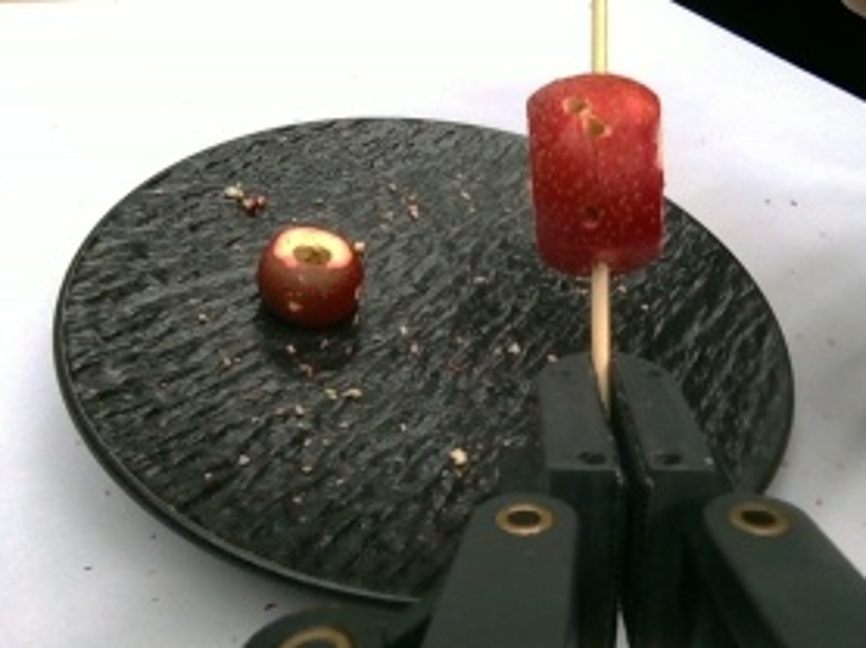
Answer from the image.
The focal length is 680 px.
the red-skinned fruit chunk at [313, 269] span across: 28 millimetres
the black round plate camera range: 167 millimetres
